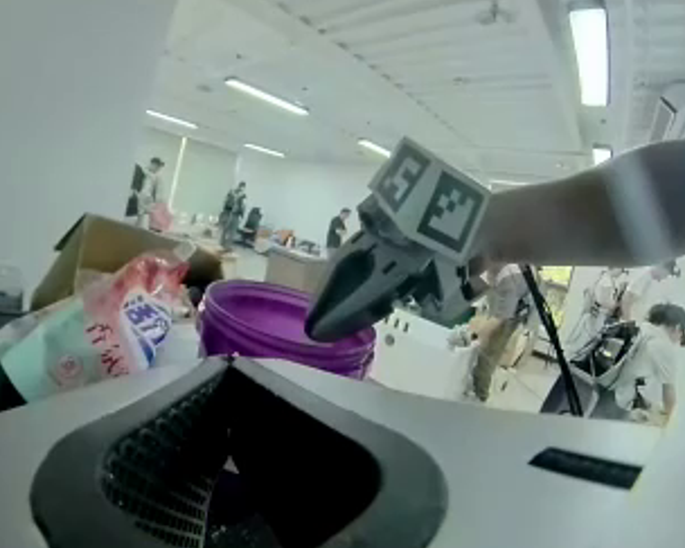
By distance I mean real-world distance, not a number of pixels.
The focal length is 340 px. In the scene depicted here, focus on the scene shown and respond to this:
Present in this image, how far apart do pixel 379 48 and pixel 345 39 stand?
31.4 cm

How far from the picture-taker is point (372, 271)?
0.316 metres

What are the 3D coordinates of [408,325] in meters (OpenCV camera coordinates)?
(0.577, 0.450, 3.146)

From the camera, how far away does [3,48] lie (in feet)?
2.002

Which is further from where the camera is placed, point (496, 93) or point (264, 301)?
point (496, 93)

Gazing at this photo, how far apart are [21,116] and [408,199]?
136.1cm

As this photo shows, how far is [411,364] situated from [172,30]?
367.9cm

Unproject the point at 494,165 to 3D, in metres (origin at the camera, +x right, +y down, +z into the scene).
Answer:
(2.630, -1.685, 5.707)

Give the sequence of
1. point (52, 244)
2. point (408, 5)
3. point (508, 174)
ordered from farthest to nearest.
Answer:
point (508, 174) → point (408, 5) → point (52, 244)

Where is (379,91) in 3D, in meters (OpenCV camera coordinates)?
(0.500, -1.936, 3.477)

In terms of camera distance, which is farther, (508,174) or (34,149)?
(508,174)

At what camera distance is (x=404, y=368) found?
302.8 cm

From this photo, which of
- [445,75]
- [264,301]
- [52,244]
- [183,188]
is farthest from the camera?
[183,188]

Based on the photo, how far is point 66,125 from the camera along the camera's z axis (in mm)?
920

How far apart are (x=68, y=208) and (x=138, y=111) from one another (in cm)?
52.5

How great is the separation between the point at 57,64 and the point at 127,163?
20.33 inches

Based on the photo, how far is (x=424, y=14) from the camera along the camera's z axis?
6.748 feet

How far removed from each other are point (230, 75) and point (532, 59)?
300.1 cm

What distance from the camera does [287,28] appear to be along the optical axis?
7.239ft

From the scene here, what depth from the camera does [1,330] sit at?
236 mm

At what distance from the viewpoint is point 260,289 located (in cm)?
40.1

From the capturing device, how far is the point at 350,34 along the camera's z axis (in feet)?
8.083

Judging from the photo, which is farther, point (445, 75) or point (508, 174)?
point (508, 174)
